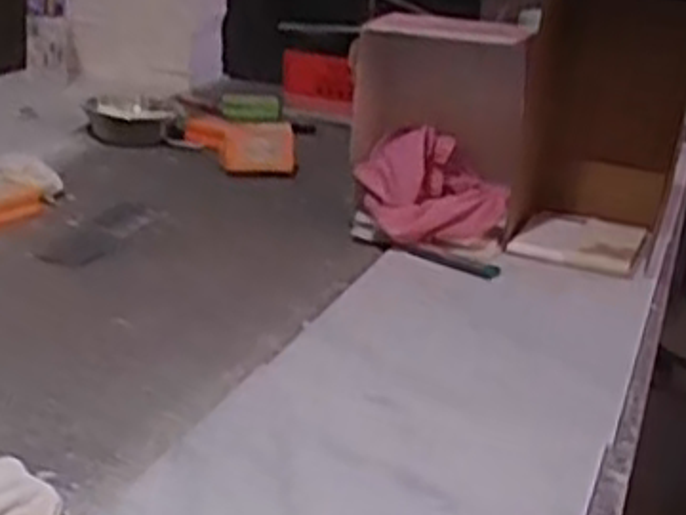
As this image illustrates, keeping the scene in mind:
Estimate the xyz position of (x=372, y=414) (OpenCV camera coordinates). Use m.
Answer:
(0.023, 0.124, 0.879)

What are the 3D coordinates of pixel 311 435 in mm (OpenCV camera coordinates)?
(-24, 135, 843)

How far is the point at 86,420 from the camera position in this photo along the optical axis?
87.4cm

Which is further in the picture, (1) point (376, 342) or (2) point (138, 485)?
(1) point (376, 342)

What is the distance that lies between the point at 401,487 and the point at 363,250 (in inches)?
20.73

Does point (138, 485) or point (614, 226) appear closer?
point (138, 485)

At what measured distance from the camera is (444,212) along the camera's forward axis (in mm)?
1295

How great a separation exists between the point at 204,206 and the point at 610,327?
21.64 inches

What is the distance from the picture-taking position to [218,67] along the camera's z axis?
201.6 cm

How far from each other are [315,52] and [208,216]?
531 millimetres

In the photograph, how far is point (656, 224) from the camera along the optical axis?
1398 mm

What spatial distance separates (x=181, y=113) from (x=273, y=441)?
3.131 feet

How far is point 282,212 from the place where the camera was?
142.0cm

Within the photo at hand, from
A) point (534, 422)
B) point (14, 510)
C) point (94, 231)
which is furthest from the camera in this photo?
point (94, 231)

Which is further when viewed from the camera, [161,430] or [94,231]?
[94,231]

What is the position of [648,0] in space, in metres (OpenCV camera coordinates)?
(0.307, -0.257, 1.136)

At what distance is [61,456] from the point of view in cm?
82.5

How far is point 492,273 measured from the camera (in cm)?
122.9

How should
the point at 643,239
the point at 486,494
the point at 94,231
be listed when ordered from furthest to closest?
the point at 643,239, the point at 94,231, the point at 486,494

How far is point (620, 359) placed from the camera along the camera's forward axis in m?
1.052

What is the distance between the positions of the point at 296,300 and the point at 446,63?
342 mm

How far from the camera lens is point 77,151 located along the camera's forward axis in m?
1.613

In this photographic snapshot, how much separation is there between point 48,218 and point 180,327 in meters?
0.340
